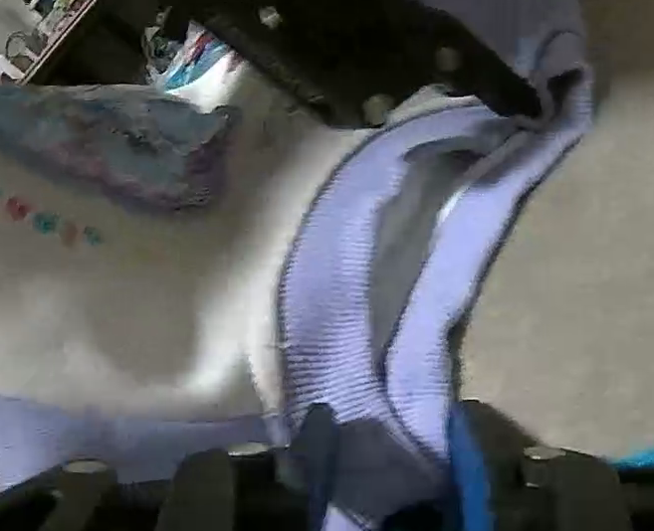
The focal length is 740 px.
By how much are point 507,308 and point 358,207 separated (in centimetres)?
5.1

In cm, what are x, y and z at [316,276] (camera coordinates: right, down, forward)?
(-0.3, 0.3, 18.6)

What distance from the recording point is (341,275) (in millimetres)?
184

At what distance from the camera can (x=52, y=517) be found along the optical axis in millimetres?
77

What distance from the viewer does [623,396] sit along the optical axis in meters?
0.121

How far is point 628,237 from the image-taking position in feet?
0.467

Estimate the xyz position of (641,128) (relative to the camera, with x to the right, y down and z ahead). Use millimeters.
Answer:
(72, -31, 157)

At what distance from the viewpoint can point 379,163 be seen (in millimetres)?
197

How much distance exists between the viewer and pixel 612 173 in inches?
6.19

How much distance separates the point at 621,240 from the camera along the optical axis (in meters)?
0.143

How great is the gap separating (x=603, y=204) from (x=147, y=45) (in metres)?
1.947

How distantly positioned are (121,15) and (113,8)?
37 mm

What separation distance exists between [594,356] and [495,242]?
49mm

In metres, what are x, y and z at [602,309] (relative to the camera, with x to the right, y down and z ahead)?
(0.053, 0.009, 0.136)

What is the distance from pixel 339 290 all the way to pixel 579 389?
70 mm

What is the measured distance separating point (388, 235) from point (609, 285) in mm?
65

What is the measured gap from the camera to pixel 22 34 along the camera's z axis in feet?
6.419

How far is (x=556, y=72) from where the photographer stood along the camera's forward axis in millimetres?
187
